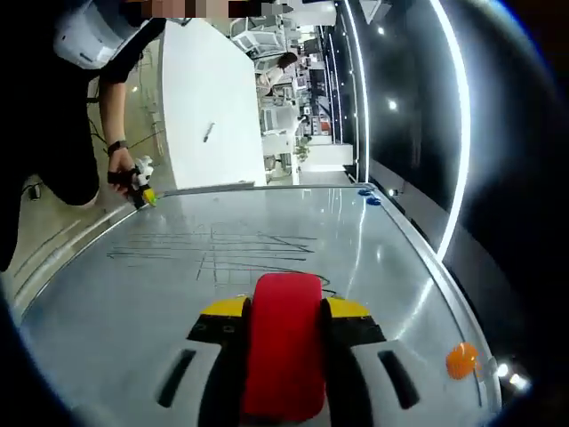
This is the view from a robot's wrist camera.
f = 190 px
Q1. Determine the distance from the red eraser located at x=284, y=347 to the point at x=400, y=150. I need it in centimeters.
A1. 330.5 centimeters or so.

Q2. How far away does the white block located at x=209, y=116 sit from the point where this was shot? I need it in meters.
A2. It's roughly 0.738 meters from the lens.

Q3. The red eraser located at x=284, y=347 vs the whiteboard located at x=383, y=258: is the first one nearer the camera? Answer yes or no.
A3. yes

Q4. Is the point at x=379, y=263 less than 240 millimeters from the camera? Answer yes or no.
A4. yes

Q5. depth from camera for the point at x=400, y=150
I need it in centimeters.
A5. About 253.5 centimeters.

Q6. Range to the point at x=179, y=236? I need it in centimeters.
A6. It's 25.2 centimeters away.

